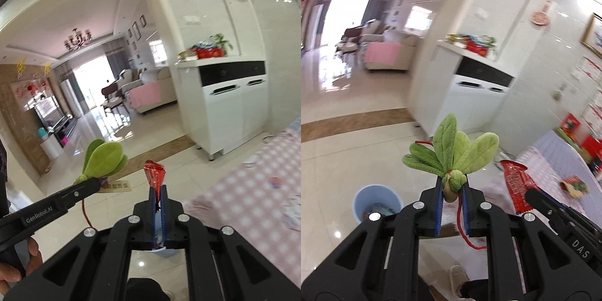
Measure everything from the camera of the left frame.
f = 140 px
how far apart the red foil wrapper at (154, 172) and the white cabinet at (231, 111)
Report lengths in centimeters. 111.5 centimetres.
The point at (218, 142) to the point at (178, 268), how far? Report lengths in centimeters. 100.9 centimetres.
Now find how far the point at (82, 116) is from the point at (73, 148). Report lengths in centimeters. 288.3 centimetres.
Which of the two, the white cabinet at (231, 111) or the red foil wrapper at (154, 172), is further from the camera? The white cabinet.
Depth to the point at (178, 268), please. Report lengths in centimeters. 59.9 centimetres.
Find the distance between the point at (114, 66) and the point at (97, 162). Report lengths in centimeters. 587.3 centimetres.
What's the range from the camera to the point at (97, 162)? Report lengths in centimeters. 16.5 centimetres.
